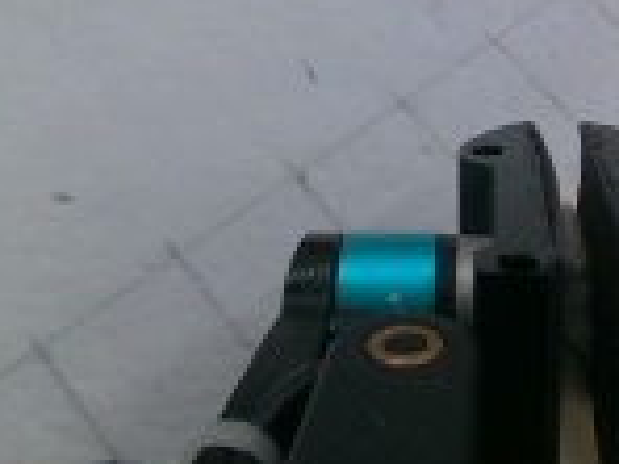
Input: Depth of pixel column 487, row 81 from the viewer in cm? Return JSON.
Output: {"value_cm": 14.0}
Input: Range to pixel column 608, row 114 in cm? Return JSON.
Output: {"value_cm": 13.7}
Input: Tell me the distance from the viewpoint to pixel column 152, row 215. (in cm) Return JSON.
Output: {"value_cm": 12.9}
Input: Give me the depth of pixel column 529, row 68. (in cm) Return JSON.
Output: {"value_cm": 14.1}
